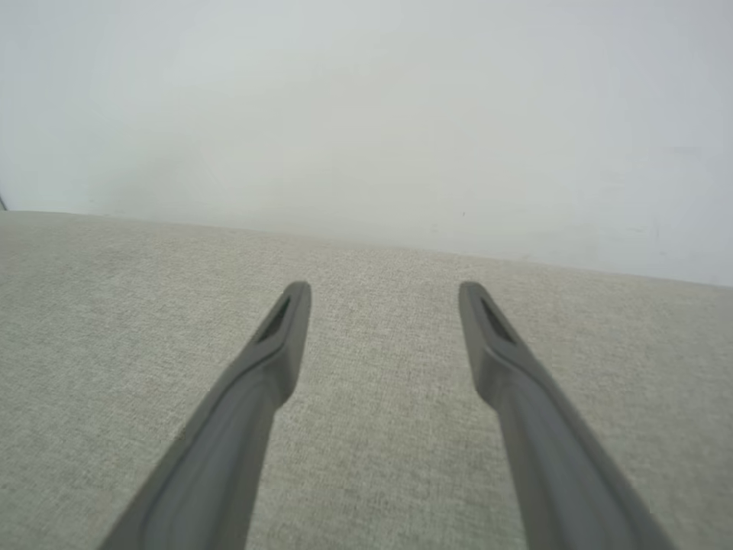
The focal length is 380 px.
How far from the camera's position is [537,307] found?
0.24 m

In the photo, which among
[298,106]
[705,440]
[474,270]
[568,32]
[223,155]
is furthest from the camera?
[223,155]

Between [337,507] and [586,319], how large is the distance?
0.618 feet

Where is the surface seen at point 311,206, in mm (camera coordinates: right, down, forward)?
(-83, -104, 565)

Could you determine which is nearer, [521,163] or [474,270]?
[474,270]

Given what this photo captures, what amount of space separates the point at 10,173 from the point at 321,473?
971 mm

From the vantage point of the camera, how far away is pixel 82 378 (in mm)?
195

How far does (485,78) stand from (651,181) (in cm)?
22.8

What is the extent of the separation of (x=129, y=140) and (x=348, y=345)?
0.61 meters

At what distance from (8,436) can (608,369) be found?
29.3 cm

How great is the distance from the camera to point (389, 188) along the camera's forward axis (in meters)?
0.51

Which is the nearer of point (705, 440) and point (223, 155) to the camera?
point (705, 440)

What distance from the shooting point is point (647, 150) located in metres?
0.40

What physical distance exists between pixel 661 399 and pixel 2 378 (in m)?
0.34

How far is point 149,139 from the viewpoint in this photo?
1.962ft

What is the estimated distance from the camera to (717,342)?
0.21 metres

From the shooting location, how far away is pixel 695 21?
1.091ft

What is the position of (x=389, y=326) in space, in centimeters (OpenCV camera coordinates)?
(1.4, 3.1, 22.5)

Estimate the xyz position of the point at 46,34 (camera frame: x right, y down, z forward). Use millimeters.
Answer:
(-498, -373, 560)

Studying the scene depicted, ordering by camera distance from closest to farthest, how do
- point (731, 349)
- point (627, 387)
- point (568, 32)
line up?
1. point (627, 387)
2. point (731, 349)
3. point (568, 32)

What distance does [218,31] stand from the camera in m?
0.48

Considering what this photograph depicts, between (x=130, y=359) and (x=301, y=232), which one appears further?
(x=301, y=232)

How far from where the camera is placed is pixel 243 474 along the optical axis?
65 mm
